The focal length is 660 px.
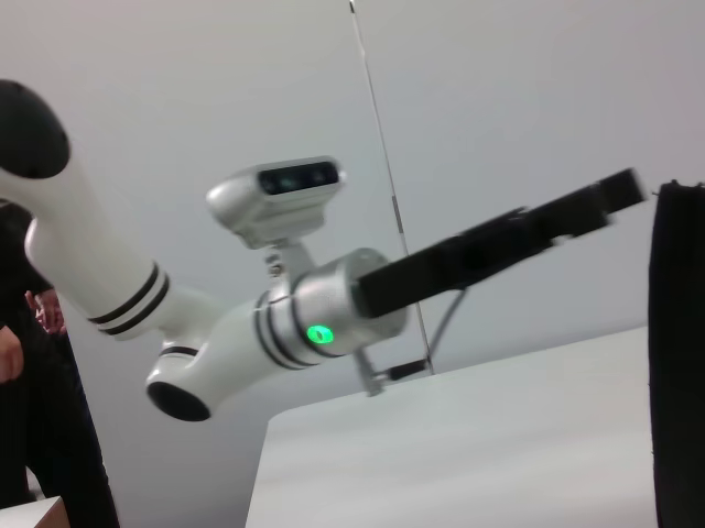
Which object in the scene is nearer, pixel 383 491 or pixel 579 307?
pixel 383 491

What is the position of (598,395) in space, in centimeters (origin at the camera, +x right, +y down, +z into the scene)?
(24.8, 13.5, 69.9)

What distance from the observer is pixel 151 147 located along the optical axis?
0.79 metres

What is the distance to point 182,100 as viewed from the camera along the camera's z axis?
30.76 inches

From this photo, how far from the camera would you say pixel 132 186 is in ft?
2.62

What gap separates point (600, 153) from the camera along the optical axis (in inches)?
31.10

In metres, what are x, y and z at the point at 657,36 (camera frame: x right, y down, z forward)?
(0.339, -0.262, 0.769)

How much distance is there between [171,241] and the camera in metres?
0.81

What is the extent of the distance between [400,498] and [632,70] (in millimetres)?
544

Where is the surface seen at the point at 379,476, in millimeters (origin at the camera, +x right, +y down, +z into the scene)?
(19, 202, 638)

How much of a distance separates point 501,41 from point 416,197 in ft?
0.66

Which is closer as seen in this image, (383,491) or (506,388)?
(383,491)

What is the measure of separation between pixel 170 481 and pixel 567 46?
71.4 centimetres

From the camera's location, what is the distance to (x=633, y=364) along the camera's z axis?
29.69 inches

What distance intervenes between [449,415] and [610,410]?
165 mm

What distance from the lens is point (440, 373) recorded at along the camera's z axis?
84.0 centimetres

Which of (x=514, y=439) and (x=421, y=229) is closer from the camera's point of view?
(x=514, y=439)

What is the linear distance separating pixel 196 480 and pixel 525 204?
1.760 feet

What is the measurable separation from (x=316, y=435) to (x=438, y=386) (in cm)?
16.2

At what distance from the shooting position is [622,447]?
59.1 cm

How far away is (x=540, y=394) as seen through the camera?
0.73m
